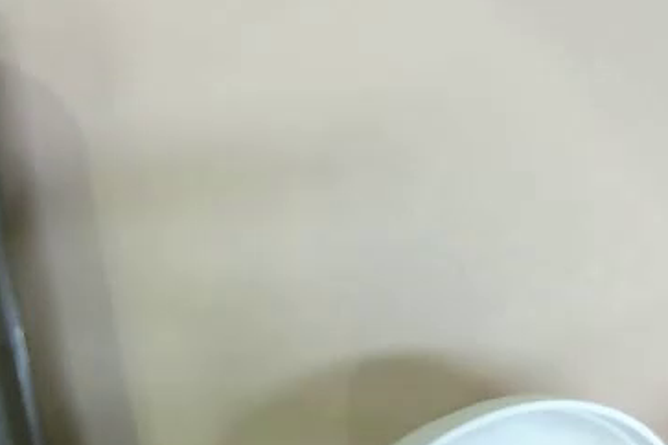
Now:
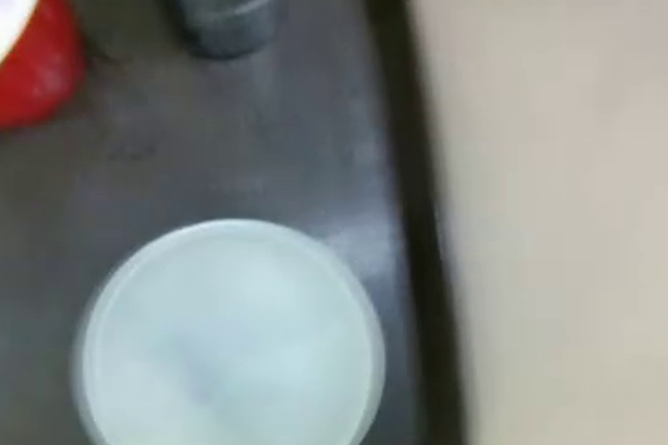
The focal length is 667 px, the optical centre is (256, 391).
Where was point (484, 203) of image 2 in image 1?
out of view
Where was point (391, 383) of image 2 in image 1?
out of view
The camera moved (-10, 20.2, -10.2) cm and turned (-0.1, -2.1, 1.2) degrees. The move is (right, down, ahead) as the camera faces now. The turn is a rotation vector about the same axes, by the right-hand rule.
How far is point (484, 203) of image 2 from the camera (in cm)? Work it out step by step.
Same point in image 1: out of view, so can't triangulate
Depth ≈ 30.4 cm
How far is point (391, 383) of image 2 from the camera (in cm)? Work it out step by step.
Same point in image 1: out of view, so can't triangulate
Depth ≈ 32.0 cm
